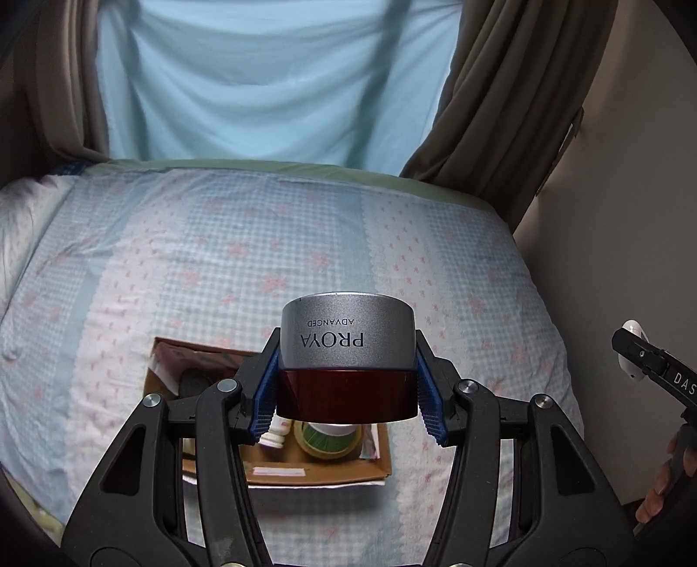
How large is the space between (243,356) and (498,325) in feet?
1.723

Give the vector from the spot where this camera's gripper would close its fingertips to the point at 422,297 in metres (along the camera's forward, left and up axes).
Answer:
(0.412, -0.155, -0.027)

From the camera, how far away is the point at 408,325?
0.087 m

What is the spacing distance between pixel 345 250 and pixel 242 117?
650 millimetres

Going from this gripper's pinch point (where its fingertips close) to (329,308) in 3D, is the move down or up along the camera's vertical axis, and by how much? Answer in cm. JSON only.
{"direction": "up", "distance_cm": 2.3}

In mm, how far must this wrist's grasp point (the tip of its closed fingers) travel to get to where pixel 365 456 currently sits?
301

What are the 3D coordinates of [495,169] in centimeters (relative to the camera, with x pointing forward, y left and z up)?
(79.6, -51.4, 34.5)

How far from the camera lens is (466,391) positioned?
7.0 centimetres

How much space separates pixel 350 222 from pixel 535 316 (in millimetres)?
542

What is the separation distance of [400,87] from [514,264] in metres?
0.680

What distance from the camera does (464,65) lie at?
0.534 metres

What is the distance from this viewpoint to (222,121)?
787 mm

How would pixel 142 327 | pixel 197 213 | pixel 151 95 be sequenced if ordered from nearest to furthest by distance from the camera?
pixel 142 327 < pixel 197 213 < pixel 151 95

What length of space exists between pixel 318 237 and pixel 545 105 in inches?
33.25

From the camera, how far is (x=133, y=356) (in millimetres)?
334

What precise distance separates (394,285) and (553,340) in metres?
0.469

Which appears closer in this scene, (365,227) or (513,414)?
(513,414)

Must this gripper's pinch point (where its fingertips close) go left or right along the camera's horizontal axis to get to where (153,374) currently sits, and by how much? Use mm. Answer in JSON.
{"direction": "left", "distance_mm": 259}

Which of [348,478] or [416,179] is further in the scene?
[416,179]

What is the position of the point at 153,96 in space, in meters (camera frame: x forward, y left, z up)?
(0.635, 0.720, 0.631)

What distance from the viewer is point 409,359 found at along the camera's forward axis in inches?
3.27

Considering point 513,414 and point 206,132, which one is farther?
point 206,132

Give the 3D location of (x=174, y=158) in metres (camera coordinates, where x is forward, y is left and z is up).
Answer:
(0.858, 0.708, 0.446)

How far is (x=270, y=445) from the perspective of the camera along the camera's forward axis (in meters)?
0.298

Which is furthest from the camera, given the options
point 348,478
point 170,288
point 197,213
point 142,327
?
point 197,213

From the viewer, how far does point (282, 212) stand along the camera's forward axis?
603 millimetres

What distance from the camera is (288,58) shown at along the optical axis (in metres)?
0.645
